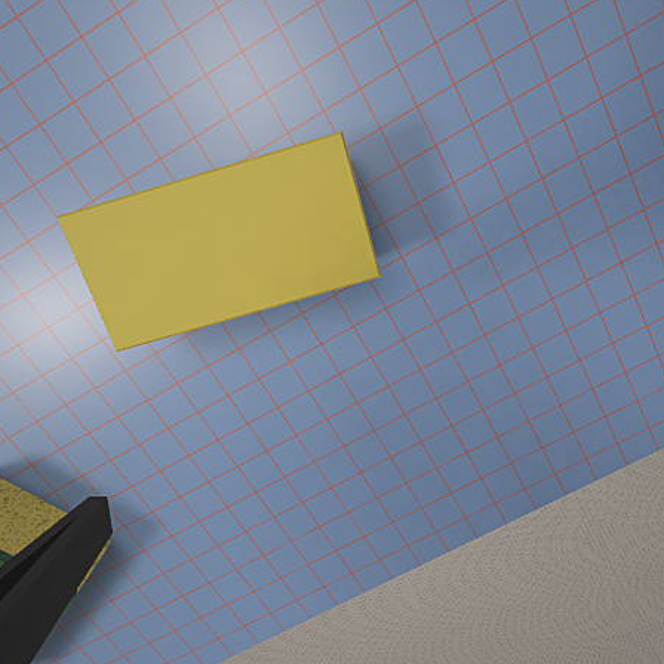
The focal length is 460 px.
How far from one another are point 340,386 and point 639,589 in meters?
1.73

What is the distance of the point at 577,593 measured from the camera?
142.3 cm

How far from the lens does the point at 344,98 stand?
183 mm

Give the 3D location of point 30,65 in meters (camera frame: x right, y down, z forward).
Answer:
(-0.118, -0.104, 0.182)

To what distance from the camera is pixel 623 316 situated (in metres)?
0.21

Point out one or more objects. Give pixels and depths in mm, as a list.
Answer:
- block [224,242]: 150 mm

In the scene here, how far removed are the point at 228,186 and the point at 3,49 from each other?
0.390ft

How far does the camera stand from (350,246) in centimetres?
15.0

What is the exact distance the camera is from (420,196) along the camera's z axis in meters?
0.19

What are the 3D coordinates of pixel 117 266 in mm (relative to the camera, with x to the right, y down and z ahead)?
(-70, -22, 153)

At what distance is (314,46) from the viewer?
0.584 feet

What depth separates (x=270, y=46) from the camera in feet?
0.58

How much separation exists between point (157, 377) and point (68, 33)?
5.64 inches

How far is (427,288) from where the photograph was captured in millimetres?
204

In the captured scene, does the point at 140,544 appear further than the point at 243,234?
Yes

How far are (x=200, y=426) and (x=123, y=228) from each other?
109mm
